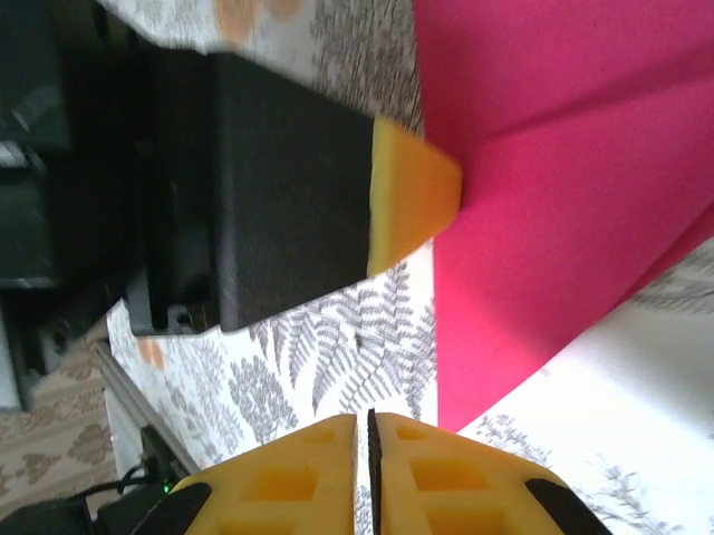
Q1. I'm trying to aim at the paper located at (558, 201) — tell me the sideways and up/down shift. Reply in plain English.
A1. Getting the TCP in line with the paper located at (558, 201) takes 47 mm right and 42 mm up.

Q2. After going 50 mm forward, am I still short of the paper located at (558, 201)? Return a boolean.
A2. False

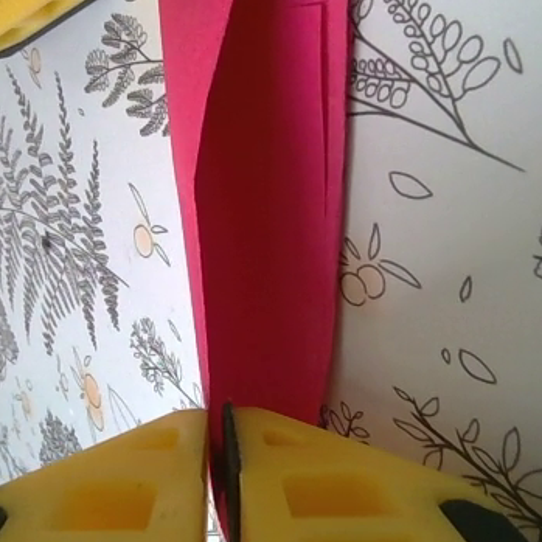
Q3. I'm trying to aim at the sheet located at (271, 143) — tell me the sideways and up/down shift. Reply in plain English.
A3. Getting the TCP in line with the sheet takes 8 mm right and 41 mm up.

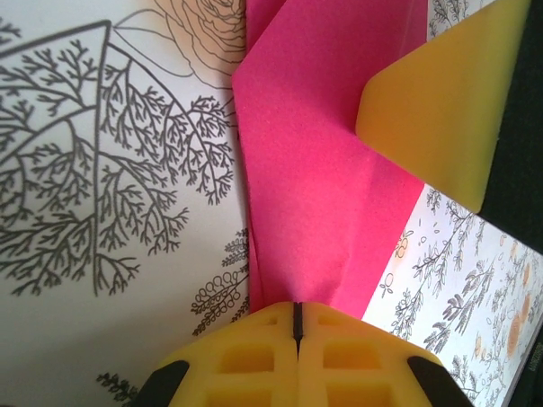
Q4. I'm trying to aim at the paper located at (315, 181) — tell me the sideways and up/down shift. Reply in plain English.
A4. Getting the TCP in line with the paper located at (315, 181) takes 5 mm right and 33 mm up.

